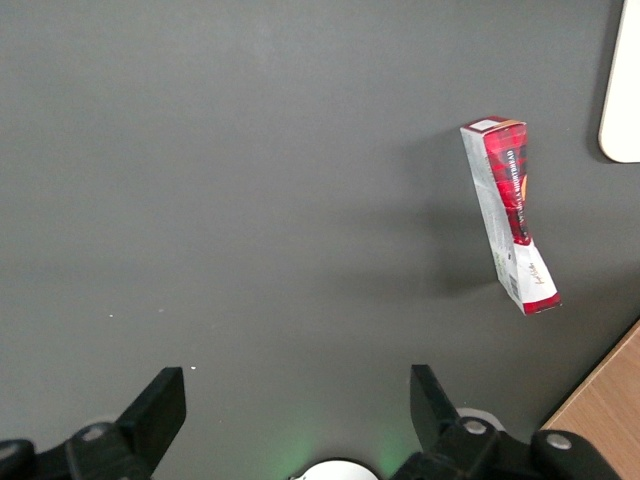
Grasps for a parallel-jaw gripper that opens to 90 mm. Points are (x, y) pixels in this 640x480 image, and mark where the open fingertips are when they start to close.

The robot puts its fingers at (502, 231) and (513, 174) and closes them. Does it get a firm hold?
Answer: No

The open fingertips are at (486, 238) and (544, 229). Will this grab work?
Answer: Yes

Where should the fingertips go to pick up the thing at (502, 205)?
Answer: [[484, 231], [537, 214]]

